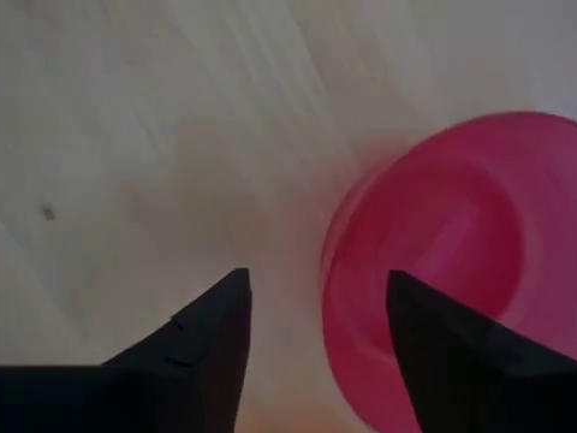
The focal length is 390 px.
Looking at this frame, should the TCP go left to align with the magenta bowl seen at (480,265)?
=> no
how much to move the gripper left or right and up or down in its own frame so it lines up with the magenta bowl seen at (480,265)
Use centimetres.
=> 8.0 cm right / 2.4 cm down
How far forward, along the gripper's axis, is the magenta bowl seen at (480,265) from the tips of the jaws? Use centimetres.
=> 5.9 cm
